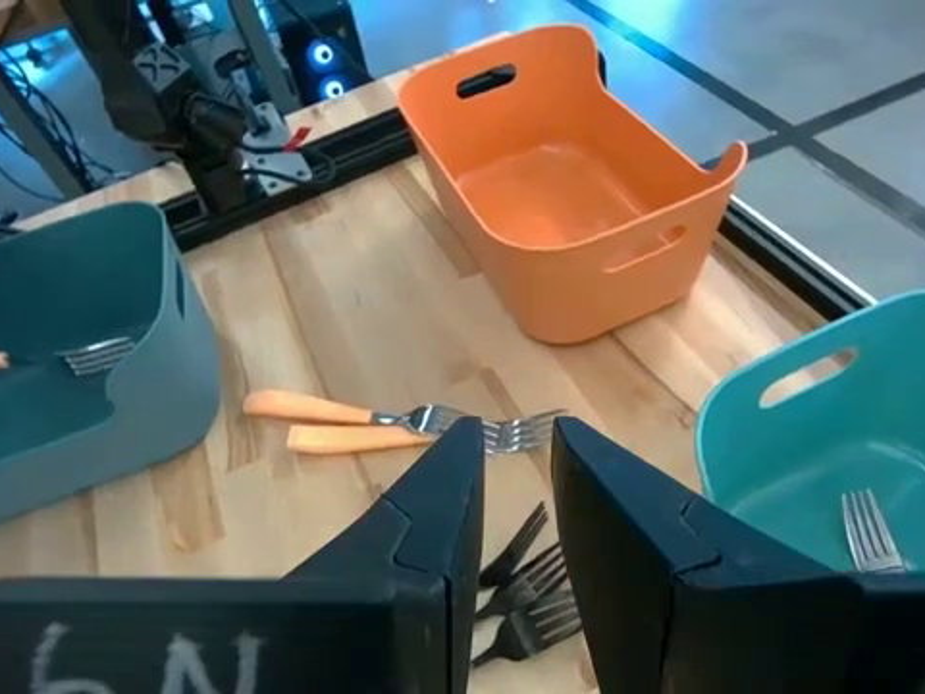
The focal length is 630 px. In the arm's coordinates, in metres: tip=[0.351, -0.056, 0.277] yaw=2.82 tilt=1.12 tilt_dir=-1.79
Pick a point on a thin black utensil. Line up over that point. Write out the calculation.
Thin black utensil: pixel (498, 575)
Going straight down, the gripper lands: below the picture
Offset right in the picture ≈ -0.050 m
Offset up in the picture ≈ 0.092 m
Picture right, in the arm's axes = (cos(yaw), sin(yaw)) = (cos(2.82), sin(2.82)) = (-0.949, 0.316)
Picture up, in the arm's axes = (-sin(yaw), cos(yaw)) = (-0.316, -0.949)
Move = offset right × picture right + offset up × picture up = -0.050 × (-0.949, 0.316) + 0.092 × (-0.316, -0.949) = (0.018, -0.103) m
Target = tip + move = (0.351, -0.056) + (0.018, -0.103) = (0.369, -0.159) m
Length of the move = √(0.018² + (-0.103)²) = 0.105 m
Lined up before moving (within 0.02 m)? 0.105 ≥ 0.02, so no
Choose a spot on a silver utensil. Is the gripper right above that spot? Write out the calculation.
Silver utensil: pixel (870, 540)
Going straight down, the gripper lands: below the picture
Offset right in the picture ≈ 0.161 m
Offset up in the picture ≈ 0.096 m
Picture right, in the arm's axes = (cos(yaw), sin(yaw)) = (cos(2.82), sin(2.82)) = (-0.949, 0.316)
Picture up, in the arm's axes = (-sin(yaw), cos(yaw)) = (-0.316, -0.949)
Move = offset right × picture right + offset up × picture up = 0.161 × (-0.949, 0.316) + 0.096 × (-0.316, -0.949) = (-0.183, -0.040) m
Target = tip + move = (0.351, -0.056) + (-0.183, -0.040) = (0.168, -0.096) m
Length of the move = √((-0.183)² + (-0.040)²) = 0.187 m
Lined up (within 0.02 m)? 0.187 ≥ 0.02, so no
